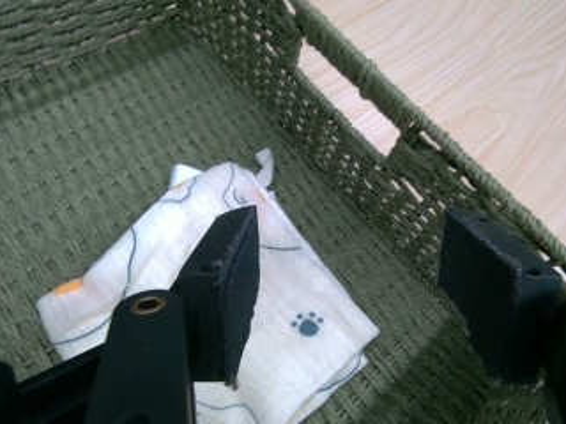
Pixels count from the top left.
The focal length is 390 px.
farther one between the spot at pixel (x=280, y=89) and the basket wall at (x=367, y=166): the spot at pixel (x=280, y=89)
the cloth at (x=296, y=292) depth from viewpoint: 23.1 centimetres
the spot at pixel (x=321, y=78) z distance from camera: 33.2 centimetres
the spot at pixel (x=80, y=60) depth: 31.1 centimetres
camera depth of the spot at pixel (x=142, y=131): 28.9 centimetres
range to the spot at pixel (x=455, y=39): 37.7 centimetres
